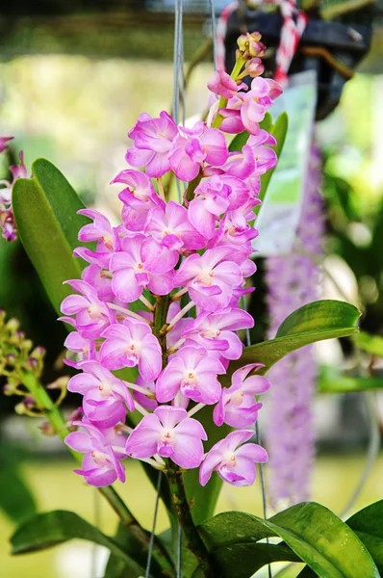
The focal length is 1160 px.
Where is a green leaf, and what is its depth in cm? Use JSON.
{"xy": [49, 226], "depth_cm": 58.0}
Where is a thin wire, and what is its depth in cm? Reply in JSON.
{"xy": [179, 551], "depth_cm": 51.9}
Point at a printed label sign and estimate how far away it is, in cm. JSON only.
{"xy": [289, 169], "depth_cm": 74.3}
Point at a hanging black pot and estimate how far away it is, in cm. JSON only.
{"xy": [310, 52], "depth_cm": 79.4}
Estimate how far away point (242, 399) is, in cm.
50.4
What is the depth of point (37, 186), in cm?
56.6
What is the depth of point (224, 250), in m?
0.48
